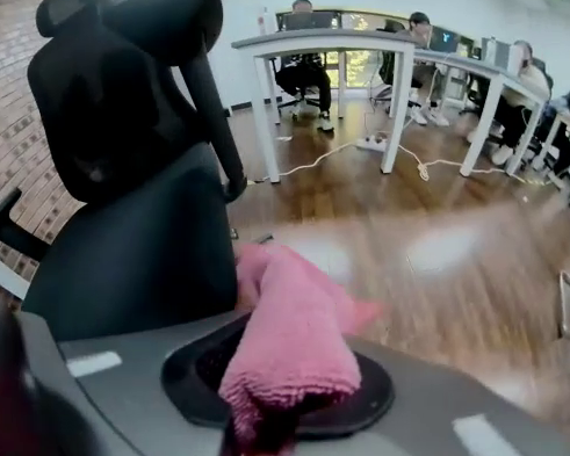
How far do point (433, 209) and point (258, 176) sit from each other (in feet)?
3.373

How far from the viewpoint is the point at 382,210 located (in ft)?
2.600

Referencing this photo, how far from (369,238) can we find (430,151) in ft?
3.359

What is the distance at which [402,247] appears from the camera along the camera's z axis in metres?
0.670

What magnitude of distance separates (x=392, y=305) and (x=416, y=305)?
0.095 meters

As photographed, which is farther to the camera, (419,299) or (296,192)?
(296,192)

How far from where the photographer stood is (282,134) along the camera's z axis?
4.630 ft

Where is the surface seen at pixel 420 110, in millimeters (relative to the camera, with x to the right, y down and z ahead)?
(1517, -1289, 1415)

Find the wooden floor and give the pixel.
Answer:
[466,244]

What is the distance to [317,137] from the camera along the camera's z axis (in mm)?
1303

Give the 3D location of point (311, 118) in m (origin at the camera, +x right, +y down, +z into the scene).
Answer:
(0.268, -1.086, 1.554)

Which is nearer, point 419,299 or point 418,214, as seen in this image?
point 419,299

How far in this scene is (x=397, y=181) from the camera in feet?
2.934

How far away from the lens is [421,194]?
0.817 meters

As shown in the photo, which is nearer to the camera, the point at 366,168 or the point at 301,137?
the point at 366,168

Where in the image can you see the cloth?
(293, 337)

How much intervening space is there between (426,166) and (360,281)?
956mm

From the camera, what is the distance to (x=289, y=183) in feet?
3.284

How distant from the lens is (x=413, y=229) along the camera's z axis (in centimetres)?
70.9
